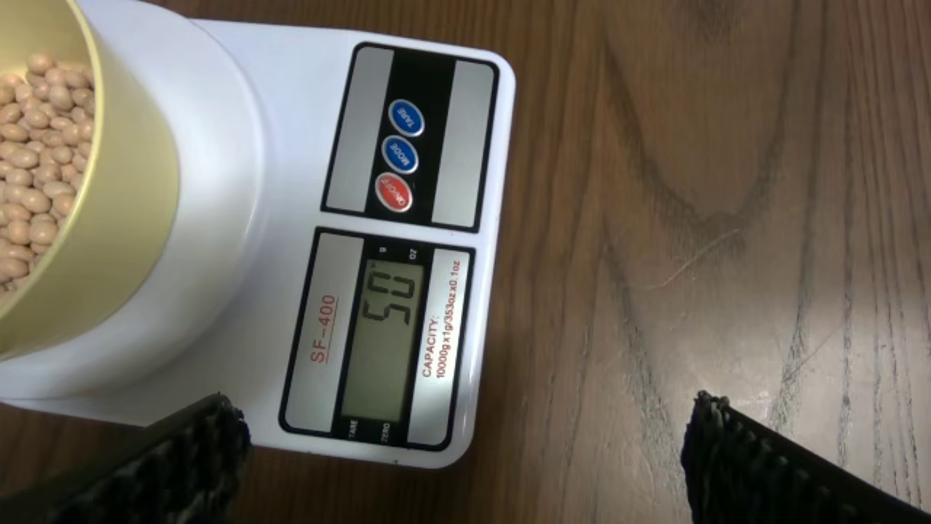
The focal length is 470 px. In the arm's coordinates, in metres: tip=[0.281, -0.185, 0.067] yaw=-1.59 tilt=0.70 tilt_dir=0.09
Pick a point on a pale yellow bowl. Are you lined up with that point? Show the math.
Pale yellow bowl: at (89, 275)
Going straight down, the gripper lands at: (485, 408)
Gap right in the image: about -0.093 m
Gap up in the image: about 0.033 m
Image right, in the arm's axes = (cos(yaw), sin(yaw)) = (cos(-1.59), sin(-1.59)) = (-0.019, -1.000)
Image up, in the arm's axes = (-sin(yaw), cos(yaw)) = (1.000, -0.019)
Move = gap right * image right + gap up * image up = -0.093 * (-0.019, -1.000) + 0.033 * (1.000, -0.019) = (0.035, 0.092) m
Goal = tip + move = (0.281, -0.185) + (0.035, 0.092) = (0.316, -0.093) m
Distance to move = sqrt(0.035^2 + 0.092^2) = 0.098 m
Lined up (within 0.02 m)? 0.098 >= 0.02, so no
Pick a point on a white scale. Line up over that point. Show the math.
White scale: at (312, 297)
Going straight down, the gripper lands at: (485, 408)
Gap right in the image: about -0.057 m
Gap up in the image: about 0.036 m
Image right, in the arm's axes = (cos(yaw), sin(yaw)) = (cos(-1.59), sin(-1.59)) = (-0.019, -1.000)
Image up, in the arm's axes = (-sin(yaw), cos(yaw)) = (1.000, -0.019)
Move = gap right * image right + gap up * image up = -0.057 * (-0.019, -1.000) + 0.036 * (1.000, -0.019) = (0.037, 0.056) m
Goal = tip + move = (0.281, -0.185) + (0.037, 0.056) = (0.318, -0.129) m
Distance to move = sqrt(0.037^2 + 0.056^2) = 0.067 m
Lined up already (within 0.02 m)? 0.067 >= 0.02, so no
